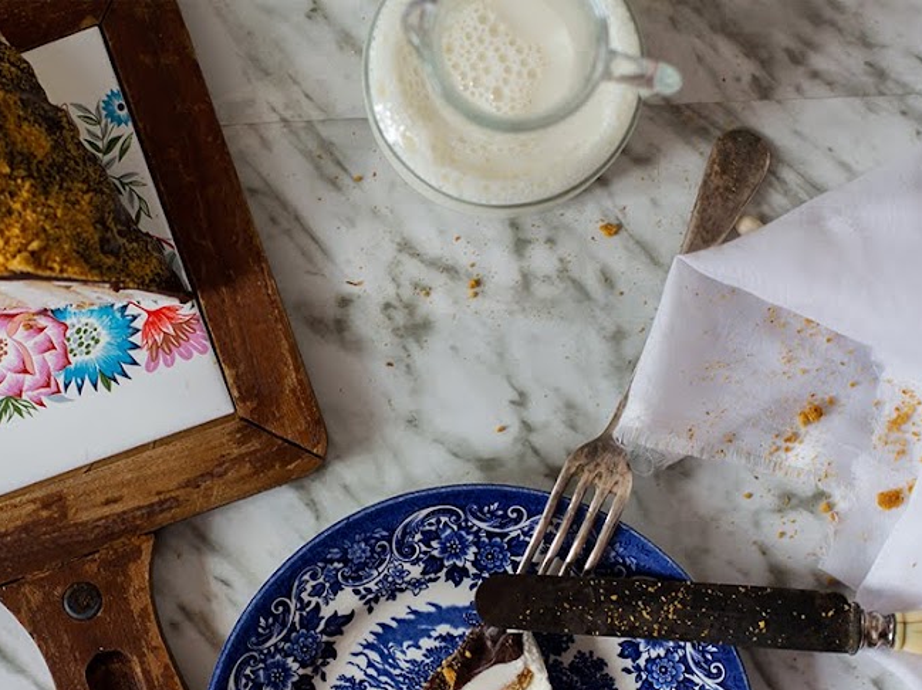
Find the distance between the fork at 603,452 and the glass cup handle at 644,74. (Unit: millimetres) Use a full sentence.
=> The fork at 603,452 and the glass cup handle at 644,74 are 142 millimetres apart.
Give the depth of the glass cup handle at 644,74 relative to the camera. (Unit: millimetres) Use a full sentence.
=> In camera coordinates, the glass cup handle at 644,74 has a depth of 605 millimetres.
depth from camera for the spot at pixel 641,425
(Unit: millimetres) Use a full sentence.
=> The estimated depth of the spot at pixel 641,425 from the camera is 661 millimetres.
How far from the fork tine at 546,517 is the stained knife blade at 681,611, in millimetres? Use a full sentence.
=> A string stretched from the stained knife blade at 681,611 to the fork tine at 546,517 would measure 59 millimetres.
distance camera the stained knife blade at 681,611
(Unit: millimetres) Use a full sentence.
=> The distance between the lens and the stained knife blade at 681,611 is 640 millimetres.
